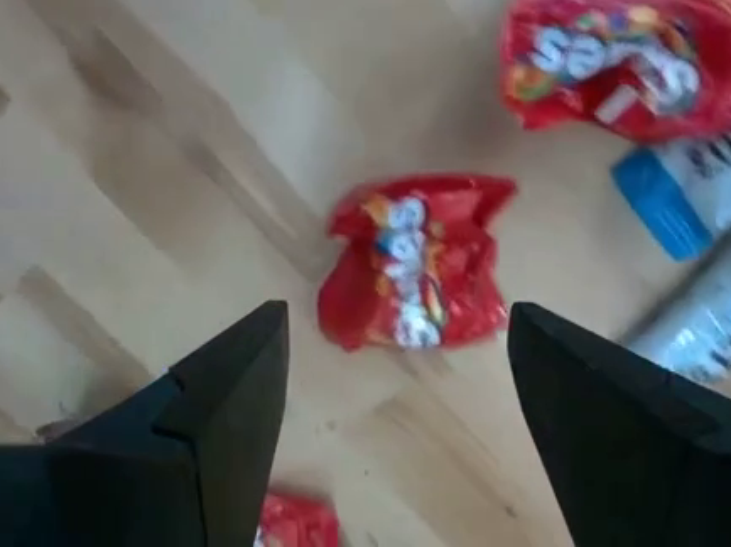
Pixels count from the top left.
**Question:** How far should the end effector advance along its axis to be level with the larger red pack at [654, 41] (inches)?
**Answer:** about 2.2 inches

**Question:** How far must you still advance to be level with the crumpled red pack at [412, 259] (inches)?
**Answer:** about 2.2 inches

**Question:** Across and up/down, how far is the larger red pack at [654, 41] from where the TCP is pointing (inches)?
**Answer:** right by 2.6 inches, up by 2.1 inches

